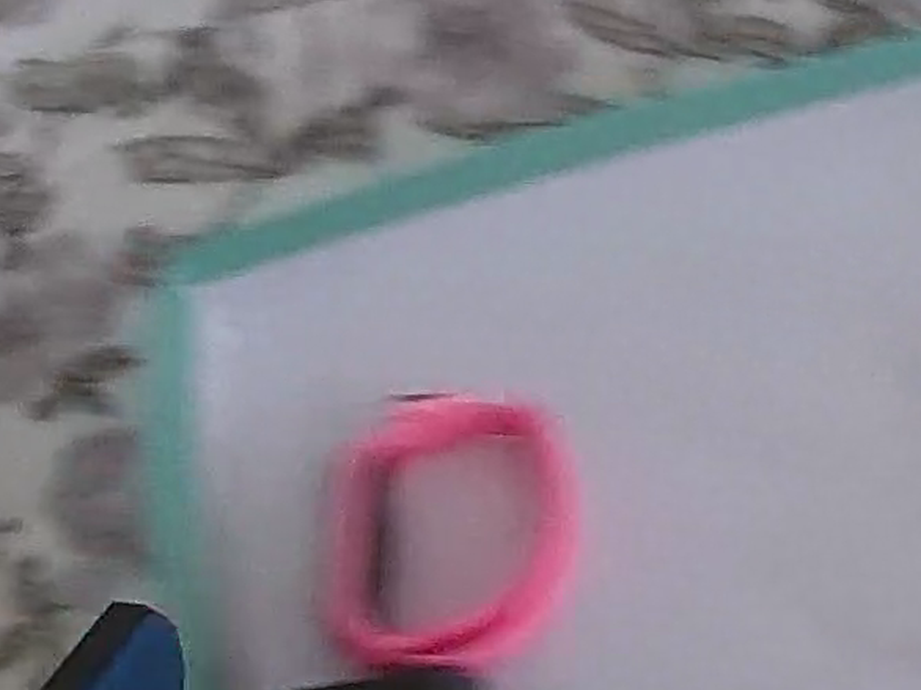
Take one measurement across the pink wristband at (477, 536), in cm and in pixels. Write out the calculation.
Physical span ~ 5.0 cm
Endpoints: (332, 523), (578, 546)
Apparent span = sqrt((578 - 332)**2 + (546 - 523)**2) = 247 px
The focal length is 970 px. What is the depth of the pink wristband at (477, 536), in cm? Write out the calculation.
Distance = focal length * physical span / apparent span = 970 * 5.0 / 247 = 19.6 cm
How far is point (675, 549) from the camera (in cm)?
20.1
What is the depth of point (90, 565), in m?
0.220
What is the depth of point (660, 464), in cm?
21.2
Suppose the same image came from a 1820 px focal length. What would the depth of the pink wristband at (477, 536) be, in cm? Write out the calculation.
Distance = focal length * physical span / apparent span = 1820 * 5.0 / 247 = 36.8 cm
